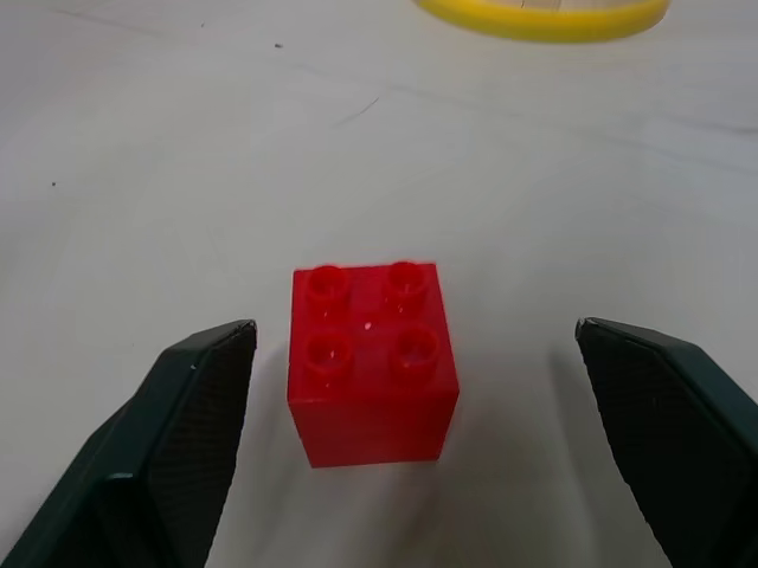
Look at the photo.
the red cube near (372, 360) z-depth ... 3.3 in
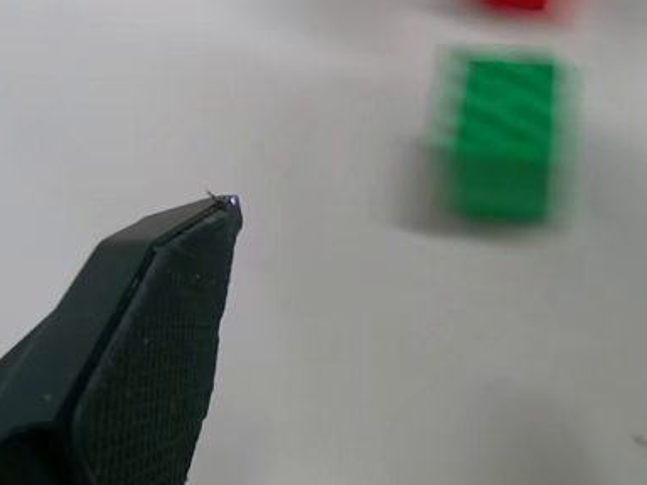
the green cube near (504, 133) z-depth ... 6.3 in
